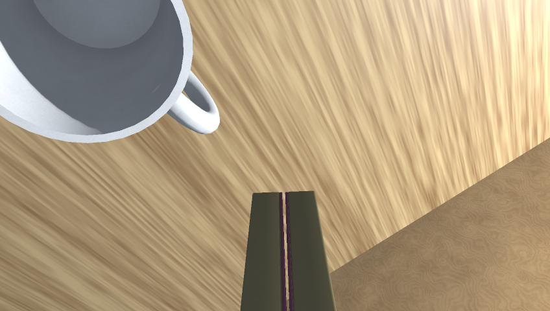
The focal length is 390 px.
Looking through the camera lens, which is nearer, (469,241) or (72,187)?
(72,187)

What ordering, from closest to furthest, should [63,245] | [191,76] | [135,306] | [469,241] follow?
[191,76], [63,245], [135,306], [469,241]

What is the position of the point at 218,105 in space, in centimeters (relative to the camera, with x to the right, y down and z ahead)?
(-3.7, -3.3, 25.2)

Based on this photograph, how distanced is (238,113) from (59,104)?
0.429 feet

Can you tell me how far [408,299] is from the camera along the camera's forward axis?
0.549 meters

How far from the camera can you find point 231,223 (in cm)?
31.1

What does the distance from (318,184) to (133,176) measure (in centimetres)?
14.4

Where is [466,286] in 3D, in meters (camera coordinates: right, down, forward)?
(0.261, 0.179, 0.526)

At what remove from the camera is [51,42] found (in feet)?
0.595

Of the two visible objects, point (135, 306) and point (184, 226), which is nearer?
point (184, 226)

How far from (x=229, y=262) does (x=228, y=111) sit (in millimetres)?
144

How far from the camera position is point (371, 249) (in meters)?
0.628

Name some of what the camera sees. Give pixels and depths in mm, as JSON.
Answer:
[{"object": "mug", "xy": [99, 68], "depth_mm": 184}]

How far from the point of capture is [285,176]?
0.993 feet

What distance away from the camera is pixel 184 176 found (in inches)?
10.75

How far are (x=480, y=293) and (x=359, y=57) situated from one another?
1.351 feet

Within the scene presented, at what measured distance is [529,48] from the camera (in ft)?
1.027

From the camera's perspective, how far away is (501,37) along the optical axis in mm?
298
